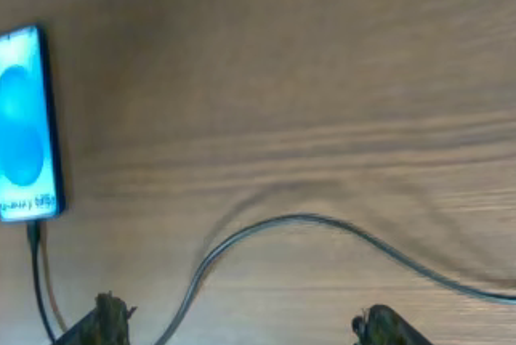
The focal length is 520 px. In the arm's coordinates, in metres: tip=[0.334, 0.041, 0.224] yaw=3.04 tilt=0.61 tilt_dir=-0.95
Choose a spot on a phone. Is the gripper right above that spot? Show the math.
Phone: pixel (15, 55)
Going straight down, the gripper lands at: (419, 201)
Offset right in the image ≈ -0.327 m
Offset up in the image ≈ 0.109 m
Image right, in the arm's axes = (cos(yaw), sin(yaw)) = (cos(3.04), sin(3.04)) = (-0.995, 0.101)
Image up, in the arm's axes = (-sin(yaw), cos(yaw)) = (-0.101, -0.995)
Move = offset right × image right + offset up × image up = -0.327 × (-0.995, 0.101) + 0.109 × (-0.101, -0.995) = (0.314, -0.141) m
Goal = tip + move = (0.334, 0.041) + (0.314, -0.141) = (0.648, -0.100) m
Length of the move = √(0.314² + (-0.141)²) = 0.344 m
Lined up (within 0.02 m)? 0.344 ≥ 0.02, so no
